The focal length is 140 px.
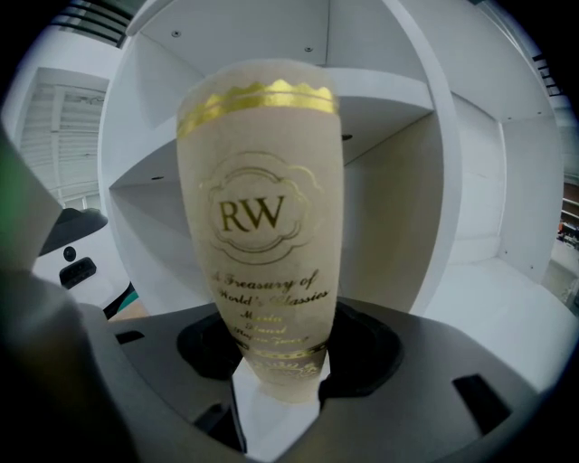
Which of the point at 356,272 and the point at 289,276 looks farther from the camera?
the point at 356,272

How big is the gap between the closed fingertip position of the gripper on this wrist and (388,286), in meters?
0.314

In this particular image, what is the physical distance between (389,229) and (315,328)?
0.306 m

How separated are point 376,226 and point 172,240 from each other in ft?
1.287

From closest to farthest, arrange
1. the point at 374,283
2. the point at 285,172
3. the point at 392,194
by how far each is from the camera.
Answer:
the point at 285,172 → the point at 392,194 → the point at 374,283

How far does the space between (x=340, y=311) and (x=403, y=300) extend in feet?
1.137

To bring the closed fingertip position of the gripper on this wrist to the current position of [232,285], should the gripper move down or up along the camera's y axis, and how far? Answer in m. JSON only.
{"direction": "up", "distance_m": 0.032}

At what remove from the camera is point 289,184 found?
3.7 cm

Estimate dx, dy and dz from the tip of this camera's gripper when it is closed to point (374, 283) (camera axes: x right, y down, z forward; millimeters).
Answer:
(218, 82, 185)

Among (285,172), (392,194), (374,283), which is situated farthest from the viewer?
(374,283)

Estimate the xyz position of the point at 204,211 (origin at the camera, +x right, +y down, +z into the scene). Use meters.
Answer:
(-0.027, -0.006, 0.040)

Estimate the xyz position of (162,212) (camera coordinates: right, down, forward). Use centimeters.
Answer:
(-17.7, -2.2, 14.9)

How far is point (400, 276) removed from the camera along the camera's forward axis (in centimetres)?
26.4

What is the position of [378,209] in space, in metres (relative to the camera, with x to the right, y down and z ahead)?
(0.201, -0.044, 0.274)

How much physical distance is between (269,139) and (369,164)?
1.057ft

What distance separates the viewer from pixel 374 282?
0.293 metres

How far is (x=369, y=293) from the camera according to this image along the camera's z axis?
299 mm

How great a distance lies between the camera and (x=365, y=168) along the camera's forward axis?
0.273 metres

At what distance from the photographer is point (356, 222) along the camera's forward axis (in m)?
0.305

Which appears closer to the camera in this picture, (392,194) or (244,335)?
(244,335)

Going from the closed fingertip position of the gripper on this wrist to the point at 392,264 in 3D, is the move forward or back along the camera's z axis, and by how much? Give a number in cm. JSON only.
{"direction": "forward", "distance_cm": 16.5}

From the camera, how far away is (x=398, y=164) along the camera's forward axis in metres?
0.234

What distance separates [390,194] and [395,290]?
230mm

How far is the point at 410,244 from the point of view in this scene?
253 mm

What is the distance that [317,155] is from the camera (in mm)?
37

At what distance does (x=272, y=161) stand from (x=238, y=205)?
1.5cm

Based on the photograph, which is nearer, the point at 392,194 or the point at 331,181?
the point at 331,181
